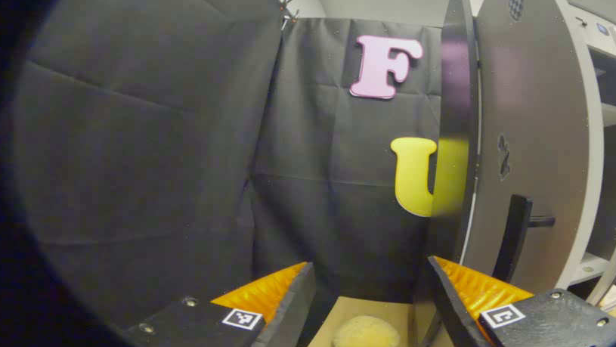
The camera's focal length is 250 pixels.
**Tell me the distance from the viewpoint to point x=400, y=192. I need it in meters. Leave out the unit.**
0.841

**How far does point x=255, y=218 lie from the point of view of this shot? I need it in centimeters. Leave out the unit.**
94.2

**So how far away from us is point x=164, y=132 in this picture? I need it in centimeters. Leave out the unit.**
58.2

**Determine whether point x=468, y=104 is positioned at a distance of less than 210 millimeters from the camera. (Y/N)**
N

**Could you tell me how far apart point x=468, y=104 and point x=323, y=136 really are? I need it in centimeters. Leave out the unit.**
63.6

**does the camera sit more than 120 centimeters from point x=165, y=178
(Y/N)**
N

